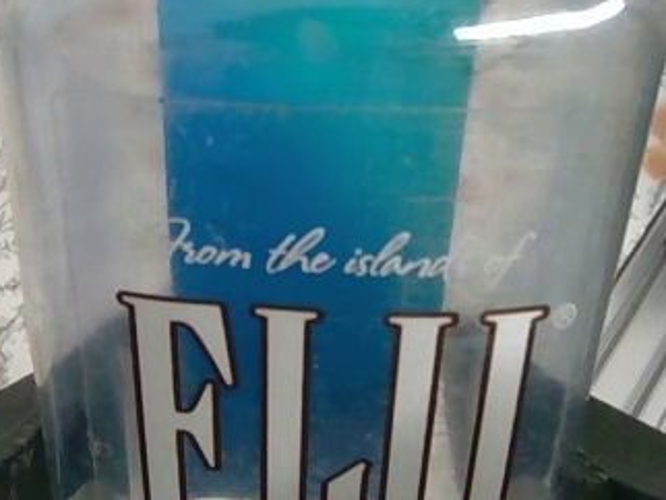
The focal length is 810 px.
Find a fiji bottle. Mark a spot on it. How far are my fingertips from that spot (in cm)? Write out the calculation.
Where the fingertips would meet: at (300, 323), depth ≈ 14.9 cm
Fiji bottle: at (331, 34), depth ≈ 5.5 cm
Ahead = object depth - fingertip depth = 5.5 - 14.9 = -9.4 cm
Right of the fingertips ≈ 0.1 cm
Down from the fingertips ≈ -3.2 cm
Total distance = √(ahead² + right² + down²) = √((-9.4)² + 0.1² + (-3.2)²) = 9.9 cm
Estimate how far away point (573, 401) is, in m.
0.072
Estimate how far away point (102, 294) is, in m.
0.064
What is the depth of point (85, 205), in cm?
6.2
